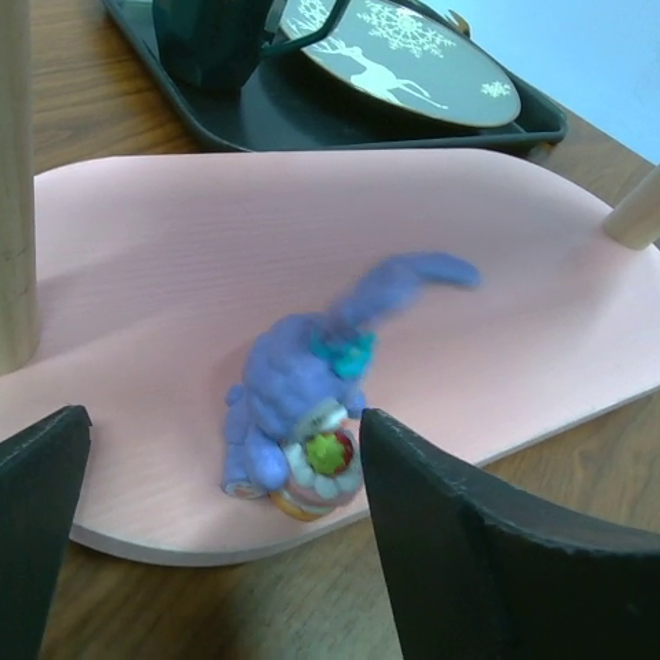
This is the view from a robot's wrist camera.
Moving straight along its axis, the tool tip reaches the level of the deer-patterned plate at (387, 51) after 39.9 cm.
Relative to the end effector, the purple-blue long-eared creature at (304, 371) falls on the right.
The left/right displacement of the deer-patterned plate at (387, 51) relative to the tool tip is 12.4 cm to the right.
The axial distance from the jaws to the dark tray at (292, 109) is 27.5 cm.
Seen from the wrist camera, the dark tray at (292, 109) is offset from the fingertips by 3.6 cm to the right.
